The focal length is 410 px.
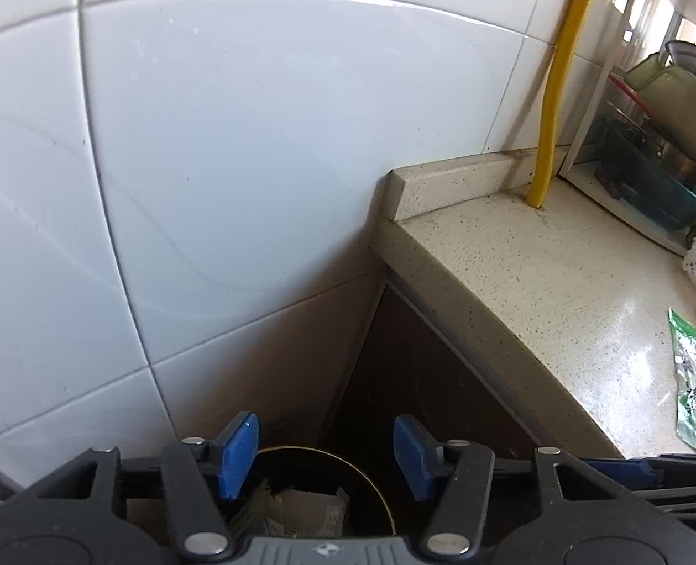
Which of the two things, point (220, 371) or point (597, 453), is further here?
point (220, 371)

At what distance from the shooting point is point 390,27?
0.701 feet

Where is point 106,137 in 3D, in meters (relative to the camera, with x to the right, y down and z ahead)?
(-0.111, -0.071, 0.159)

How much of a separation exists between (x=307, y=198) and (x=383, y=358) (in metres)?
0.23

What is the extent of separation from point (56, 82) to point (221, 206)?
0.12 meters

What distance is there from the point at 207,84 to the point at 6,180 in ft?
0.35

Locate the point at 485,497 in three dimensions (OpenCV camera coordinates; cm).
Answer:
(2.8, 4.3, 7.1)

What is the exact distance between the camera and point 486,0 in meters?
0.24

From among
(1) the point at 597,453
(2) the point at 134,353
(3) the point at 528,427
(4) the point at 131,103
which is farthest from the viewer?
(3) the point at 528,427

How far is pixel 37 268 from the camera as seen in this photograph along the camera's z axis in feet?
0.56

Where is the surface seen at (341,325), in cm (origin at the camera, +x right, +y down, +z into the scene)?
(-0.7, 4.4, 41.8)

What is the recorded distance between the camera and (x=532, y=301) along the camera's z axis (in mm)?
294

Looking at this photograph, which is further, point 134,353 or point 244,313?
point 244,313

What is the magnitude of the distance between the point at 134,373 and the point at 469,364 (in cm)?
27.1

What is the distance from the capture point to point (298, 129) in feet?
0.76

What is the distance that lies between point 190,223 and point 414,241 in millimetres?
170

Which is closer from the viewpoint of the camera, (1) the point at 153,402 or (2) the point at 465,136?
(1) the point at 153,402

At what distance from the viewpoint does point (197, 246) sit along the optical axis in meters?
0.24

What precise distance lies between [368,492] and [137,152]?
421 millimetres

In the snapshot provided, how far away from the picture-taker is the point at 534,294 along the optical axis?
0.30 meters

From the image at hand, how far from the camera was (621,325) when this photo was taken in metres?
0.30

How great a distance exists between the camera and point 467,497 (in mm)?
71

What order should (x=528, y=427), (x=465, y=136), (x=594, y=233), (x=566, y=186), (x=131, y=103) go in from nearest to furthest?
(x=131, y=103) → (x=528, y=427) → (x=465, y=136) → (x=594, y=233) → (x=566, y=186)
